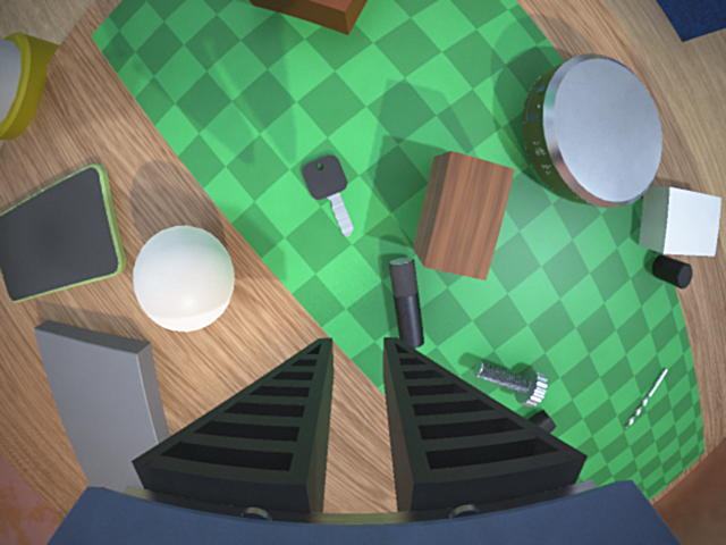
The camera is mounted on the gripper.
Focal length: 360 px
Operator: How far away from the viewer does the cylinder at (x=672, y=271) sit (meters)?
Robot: Depth: 0.177 meters.
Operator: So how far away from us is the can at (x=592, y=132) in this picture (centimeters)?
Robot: The camera is 14.7 centimeters from the can at (x=592, y=132).
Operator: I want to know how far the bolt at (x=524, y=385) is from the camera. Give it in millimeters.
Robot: It's about 204 millimeters away.
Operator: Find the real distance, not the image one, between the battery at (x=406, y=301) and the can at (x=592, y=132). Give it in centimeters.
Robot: Somewhere around 13.4 centimeters.
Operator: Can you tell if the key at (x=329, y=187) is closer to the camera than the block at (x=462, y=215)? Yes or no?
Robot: No
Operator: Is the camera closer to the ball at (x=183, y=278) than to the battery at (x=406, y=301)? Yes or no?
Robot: Yes
